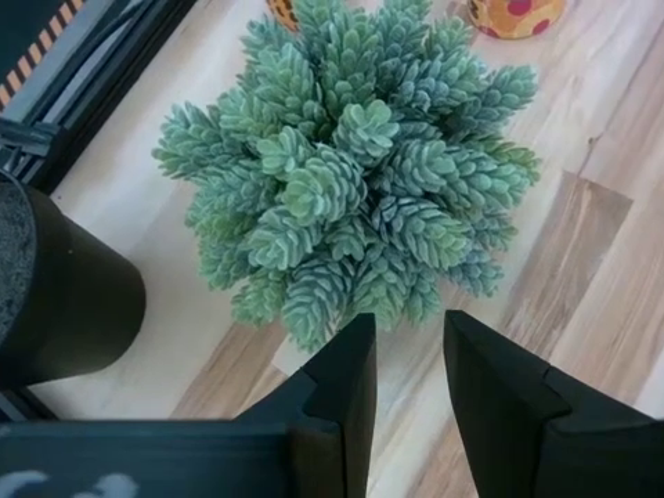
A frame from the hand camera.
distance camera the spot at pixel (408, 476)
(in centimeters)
Roughly 22.8 cm.
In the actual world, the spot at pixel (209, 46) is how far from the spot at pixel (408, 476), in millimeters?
Roughly 334 mm.
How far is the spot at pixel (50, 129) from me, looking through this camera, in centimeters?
Roughly 34.3 cm.
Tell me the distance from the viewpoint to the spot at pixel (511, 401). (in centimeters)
Roughly 6.5 cm.
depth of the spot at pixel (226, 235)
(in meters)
Roughly 0.175 m.
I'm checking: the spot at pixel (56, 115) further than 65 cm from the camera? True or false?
False.
